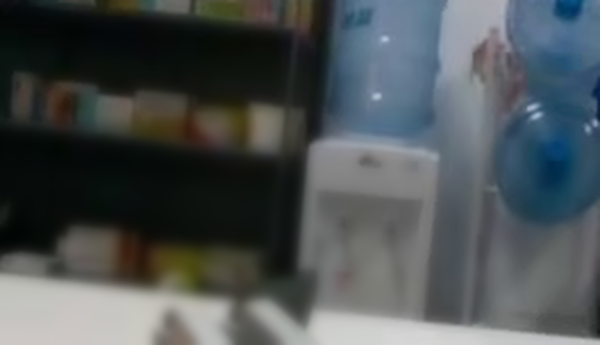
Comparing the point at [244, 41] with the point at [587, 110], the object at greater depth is the point at [244, 41].
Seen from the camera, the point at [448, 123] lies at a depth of 1.98 metres.
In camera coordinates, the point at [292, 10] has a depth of 1.99 metres.
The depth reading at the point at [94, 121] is 2.10 metres.
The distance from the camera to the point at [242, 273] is 2.00 metres.
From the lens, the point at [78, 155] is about 2.20 metres away.
